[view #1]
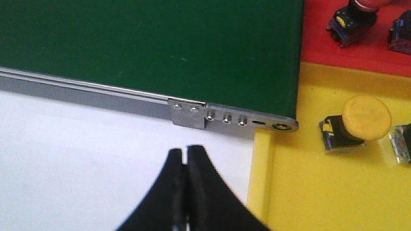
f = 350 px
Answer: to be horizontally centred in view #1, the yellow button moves left.
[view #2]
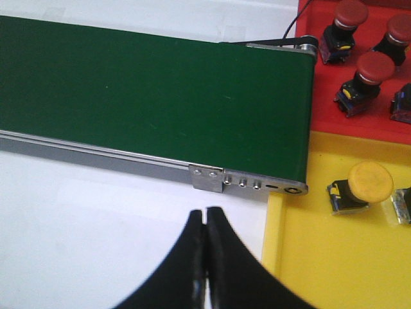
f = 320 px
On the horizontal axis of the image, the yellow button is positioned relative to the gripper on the right.
